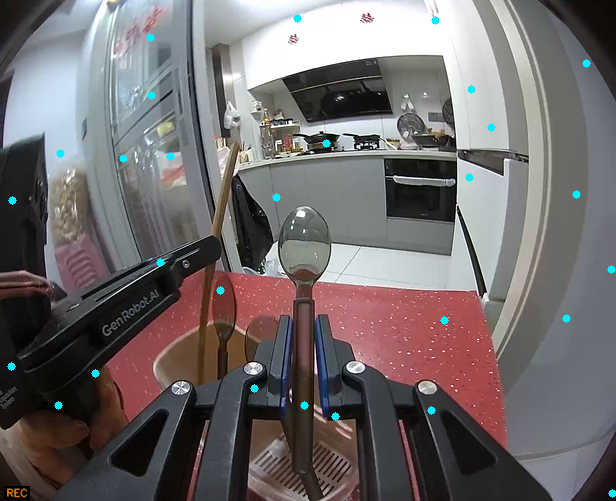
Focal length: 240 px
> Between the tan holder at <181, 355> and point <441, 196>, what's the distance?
approximately 178.1 cm
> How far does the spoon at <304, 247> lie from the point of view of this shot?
approximately 14.6 cm
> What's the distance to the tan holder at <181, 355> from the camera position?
approximately 16.5 cm
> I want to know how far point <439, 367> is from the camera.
approximately 24.6 cm
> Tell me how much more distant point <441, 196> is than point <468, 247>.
approximately 80.5 cm
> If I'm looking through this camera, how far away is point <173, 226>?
approximately 74.1 cm
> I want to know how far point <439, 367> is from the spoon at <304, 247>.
approximately 24.7 cm
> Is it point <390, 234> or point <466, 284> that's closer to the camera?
point <466, 284>
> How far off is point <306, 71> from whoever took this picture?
approximately 154.1 cm
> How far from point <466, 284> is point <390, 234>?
approximately 121.1 cm
